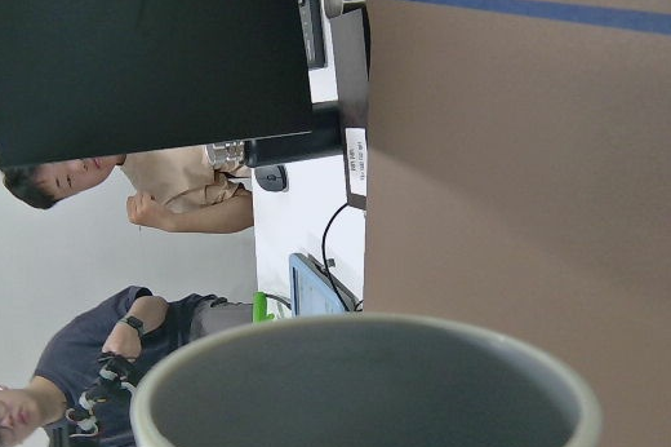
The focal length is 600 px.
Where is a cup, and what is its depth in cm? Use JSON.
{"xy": [349, 434], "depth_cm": 15.0}
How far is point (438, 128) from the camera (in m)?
0.508
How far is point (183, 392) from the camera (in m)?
0.127
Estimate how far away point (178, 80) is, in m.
0.535
